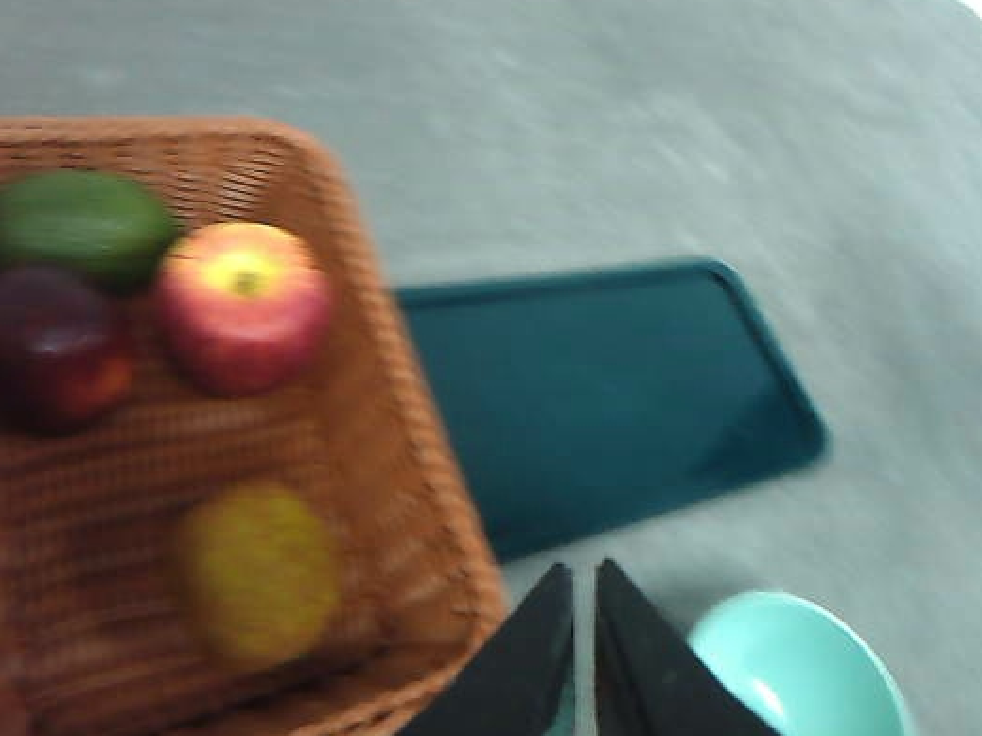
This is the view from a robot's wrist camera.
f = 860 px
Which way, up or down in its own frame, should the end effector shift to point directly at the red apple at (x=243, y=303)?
down
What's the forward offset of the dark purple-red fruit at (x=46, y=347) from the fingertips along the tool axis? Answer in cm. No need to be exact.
20 centimeters
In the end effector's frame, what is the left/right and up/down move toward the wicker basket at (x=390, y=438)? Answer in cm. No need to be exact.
left by 9 centimeters, down by 8 centimeters
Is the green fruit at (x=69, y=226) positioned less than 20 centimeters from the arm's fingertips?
no
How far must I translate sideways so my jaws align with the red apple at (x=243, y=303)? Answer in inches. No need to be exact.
left by 6 inches
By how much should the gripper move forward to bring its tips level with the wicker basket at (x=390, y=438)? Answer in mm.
236 millimeters
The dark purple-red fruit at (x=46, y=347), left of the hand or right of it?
left
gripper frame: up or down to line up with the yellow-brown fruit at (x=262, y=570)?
down
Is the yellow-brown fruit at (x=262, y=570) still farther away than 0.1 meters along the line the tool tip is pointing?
yes
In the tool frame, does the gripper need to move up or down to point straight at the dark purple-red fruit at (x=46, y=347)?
down
